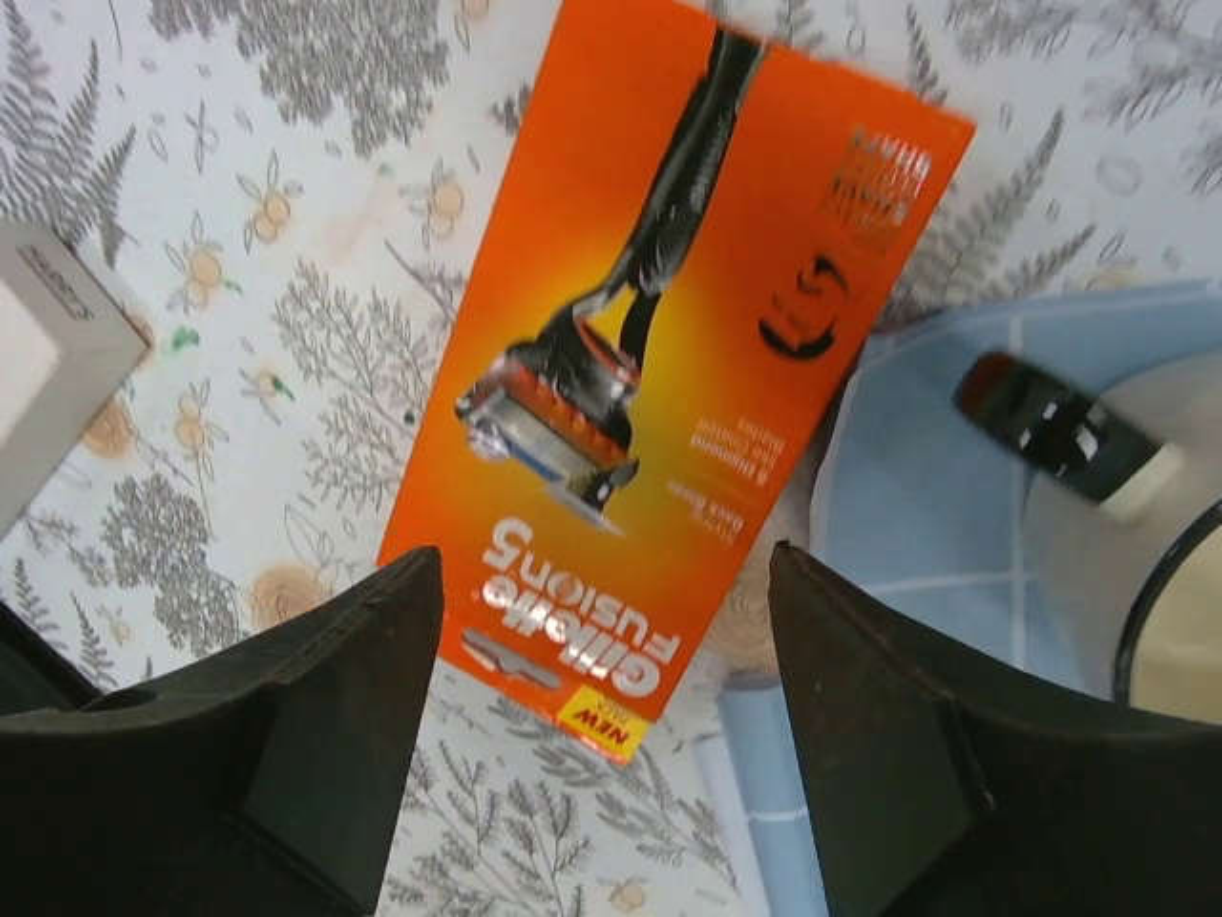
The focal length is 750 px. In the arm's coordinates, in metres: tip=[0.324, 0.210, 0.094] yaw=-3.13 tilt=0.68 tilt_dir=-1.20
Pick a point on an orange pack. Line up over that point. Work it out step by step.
Orange pack: pixel (715, 205)
Spot straight below the gripper: (665, 490)
Error right in the picture: about 0.012 m
Error up in the picture: about 0.073 m
Picture right, in the arm's axes = (cos(yaw), sin(yaw)) = (cos(-3.13), sin(-3.13)) = (-1.000, -0.012)
Picture up, in the arm's axes = (-sin(yaw), cos(yaw)) = (0.012, -1.000)
Move = error right * picture right + error up * picture up = 0.012 * (-1.000, -0.012) + 0.073 * (0.012, -1.000) = (-0.011, -0.073) m
Goal = tip + move = (0.324, 0.210) + (-0.011, -0.073) = (0.313, 0.137) m
Distance to move = sqrt((-0.011)^2 + (-0.073)^2) = 0.074 m
Lined up to begin with (within 0.02 m)? 0.074 >= 0.02, so no
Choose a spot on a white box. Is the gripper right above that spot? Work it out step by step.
White box: pixel (69, 344)
Spot straight below the gripper: (665, 490)
Error right in the picture: about -0.194 m
Error up in the picture: about 0.035 m
Picture right, in the arm's axes = (cos(yaw), sin(yaw)) = (cos(-3.13), sin(-3.13)) = (-1.000, -0.012)
Picture up, in the arm's axes = (-sin(yaw), cos(yaw)) = (0.012, -1.000)
Move = error right * picture right + error up * picture up = -0.194 * (-1.000, -0.012) + 0.035 * (0.012, -1.000) = (0.194, -0.033) m
Goal = tip + move = (0.324, 0.210) + (0.194, -0.033) = (0.518, 0.177) m
Distance to move = sqrt(0.194^2 + (-0.033)^2) = 0.197 m
Lined up (within 0.02 m)? 0.197 >= 0.02, so no
